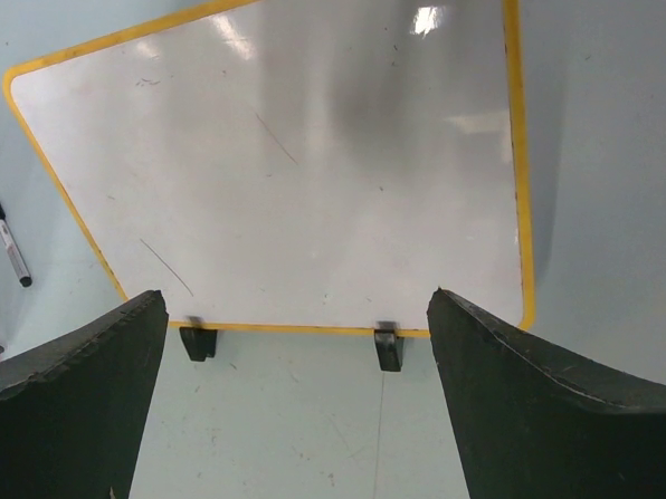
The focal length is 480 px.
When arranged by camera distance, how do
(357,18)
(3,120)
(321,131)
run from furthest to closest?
(3,120)
(321,131)
(357,18)

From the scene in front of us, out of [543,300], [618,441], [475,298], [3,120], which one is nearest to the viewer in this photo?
[618,441]

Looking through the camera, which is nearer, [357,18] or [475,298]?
[357,18]

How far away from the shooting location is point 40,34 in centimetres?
58.9

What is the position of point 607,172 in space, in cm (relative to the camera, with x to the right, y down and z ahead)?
(16.8, -4.8, 30.7)

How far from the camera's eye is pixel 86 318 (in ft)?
1.441

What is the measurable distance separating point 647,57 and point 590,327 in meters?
0.175

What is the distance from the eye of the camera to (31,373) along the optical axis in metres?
0.080

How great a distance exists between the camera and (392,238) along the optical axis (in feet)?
0.873

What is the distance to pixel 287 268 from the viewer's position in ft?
0.993

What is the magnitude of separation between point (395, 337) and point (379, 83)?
0.156 m

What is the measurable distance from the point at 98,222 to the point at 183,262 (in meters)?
0.069

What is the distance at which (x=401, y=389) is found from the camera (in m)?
0.321

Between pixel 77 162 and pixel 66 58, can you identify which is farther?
pixel 77 162

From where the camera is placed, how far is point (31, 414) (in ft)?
0.235

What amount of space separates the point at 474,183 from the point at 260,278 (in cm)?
14.9

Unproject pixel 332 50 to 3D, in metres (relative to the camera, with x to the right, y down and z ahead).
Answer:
(-0.001, -0.090, 0.216)

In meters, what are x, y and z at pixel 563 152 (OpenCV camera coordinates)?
(0.148, -0.063, 0.318)

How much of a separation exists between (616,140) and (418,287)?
0.158m

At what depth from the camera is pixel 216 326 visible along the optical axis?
14.11 inches

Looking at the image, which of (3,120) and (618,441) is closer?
(618,441)

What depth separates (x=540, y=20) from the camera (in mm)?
346

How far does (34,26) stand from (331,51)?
58.8 centimetres
